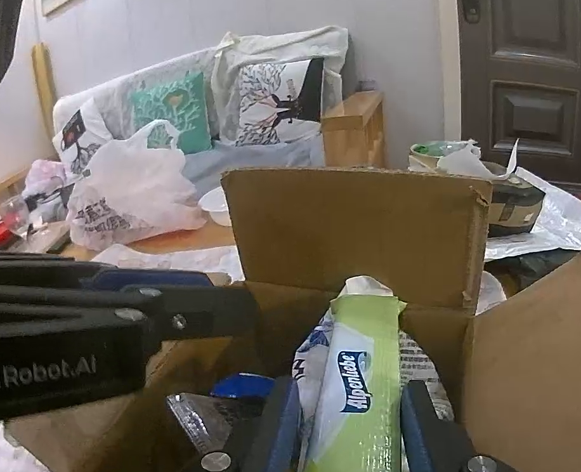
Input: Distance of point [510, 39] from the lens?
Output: Close to 61.3 inches.
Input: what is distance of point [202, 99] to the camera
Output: Somewhere near 67.2 inches.
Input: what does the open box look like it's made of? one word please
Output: cardboard
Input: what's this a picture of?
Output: a robot gripper holding a packet over an open box, with a cluttered room behind it.
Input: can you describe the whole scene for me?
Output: a dark gripper is at an open brown box, with a green packet between its fingers and other wrapped items inside the box. behind it there's a cluttered surface with a white plastic bag and a taped-up package. further back are a covered sofa with patterned pillows and a dark brown door.
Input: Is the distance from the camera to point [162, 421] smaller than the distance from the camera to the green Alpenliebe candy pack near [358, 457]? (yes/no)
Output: No.
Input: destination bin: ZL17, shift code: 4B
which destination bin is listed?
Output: the destination bin is ZL17.
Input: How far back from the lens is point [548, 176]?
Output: I'd say 70.7 inches.
